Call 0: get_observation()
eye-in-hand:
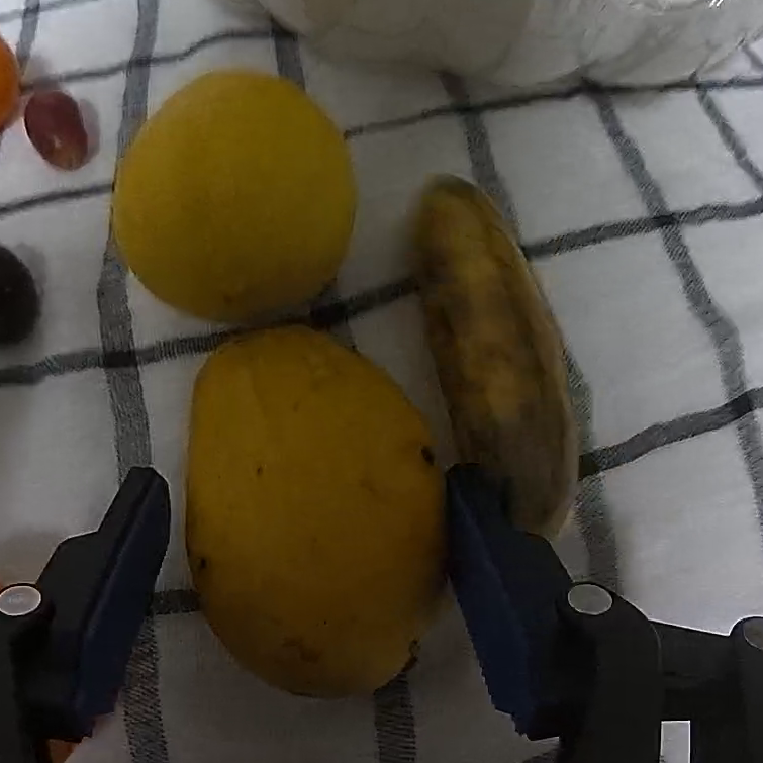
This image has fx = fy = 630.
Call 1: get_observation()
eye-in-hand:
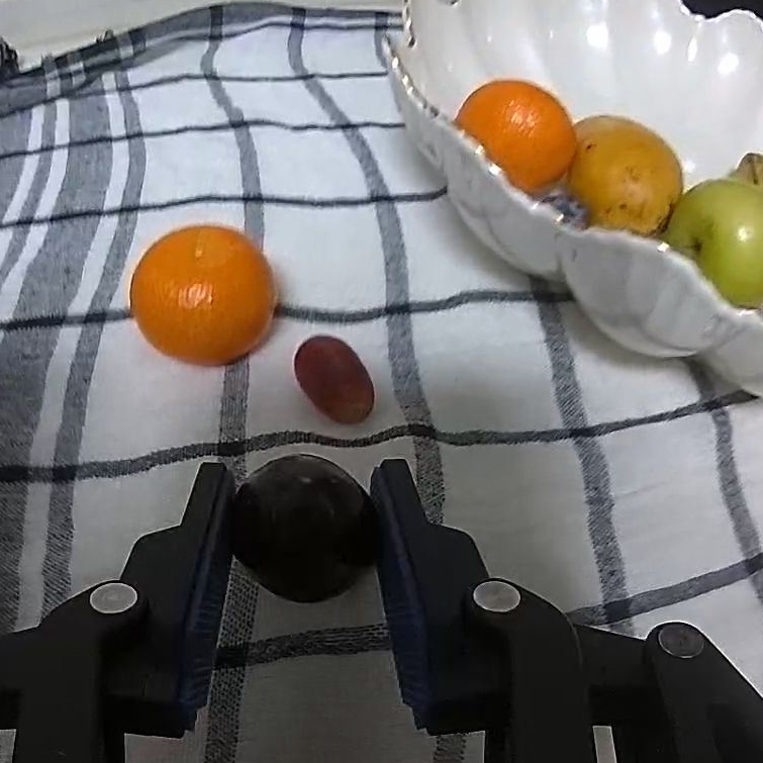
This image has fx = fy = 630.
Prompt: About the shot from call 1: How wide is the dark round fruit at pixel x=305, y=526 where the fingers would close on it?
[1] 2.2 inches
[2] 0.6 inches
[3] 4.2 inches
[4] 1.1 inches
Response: [4] 1.1 inches

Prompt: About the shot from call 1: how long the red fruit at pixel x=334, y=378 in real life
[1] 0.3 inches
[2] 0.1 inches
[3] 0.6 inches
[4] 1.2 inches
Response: [4] 1.2 inches

